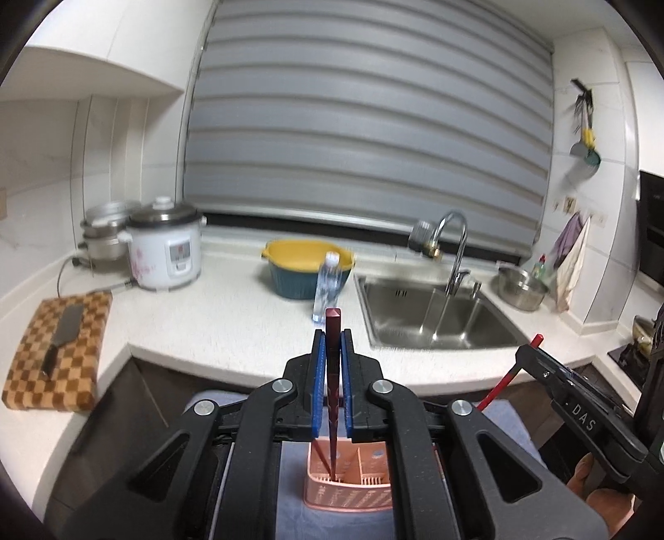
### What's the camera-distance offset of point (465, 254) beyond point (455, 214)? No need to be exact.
0.34 m

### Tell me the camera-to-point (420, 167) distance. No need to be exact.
0.89 m

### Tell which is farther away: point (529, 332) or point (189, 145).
point (189, 145)

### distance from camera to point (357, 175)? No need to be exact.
0.90 m

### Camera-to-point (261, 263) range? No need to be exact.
0.92 m

